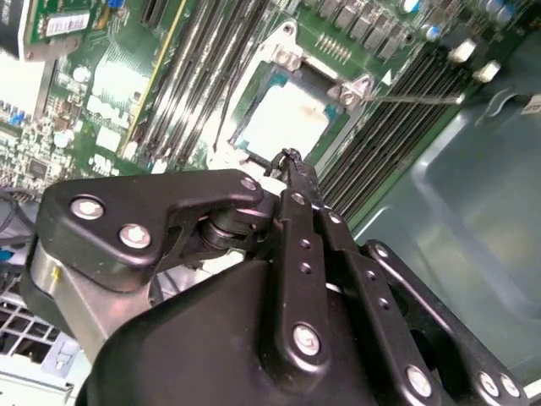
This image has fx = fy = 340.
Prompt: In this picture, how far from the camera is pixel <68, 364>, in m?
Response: 0.233 m

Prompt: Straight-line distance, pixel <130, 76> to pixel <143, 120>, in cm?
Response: 2.9 cm

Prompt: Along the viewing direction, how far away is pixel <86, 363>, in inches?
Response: 8.4 in

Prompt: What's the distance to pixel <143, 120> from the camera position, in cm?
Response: 19.6 cm

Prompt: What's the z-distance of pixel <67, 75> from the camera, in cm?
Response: 19.8 cm

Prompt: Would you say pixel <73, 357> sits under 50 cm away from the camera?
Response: Yes

